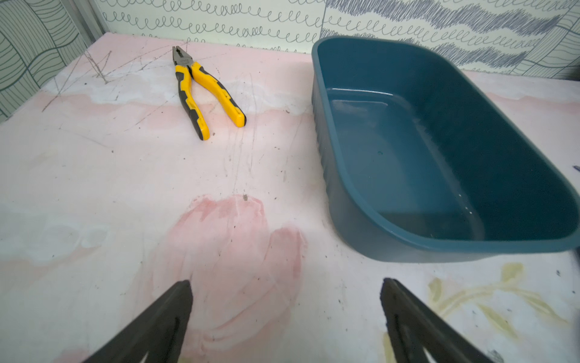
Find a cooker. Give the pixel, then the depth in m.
I don't see a cooker.
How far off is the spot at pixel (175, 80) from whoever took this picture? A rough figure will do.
I'd say 0.27 meters.
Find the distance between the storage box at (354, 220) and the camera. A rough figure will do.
Around 0.13 meters.
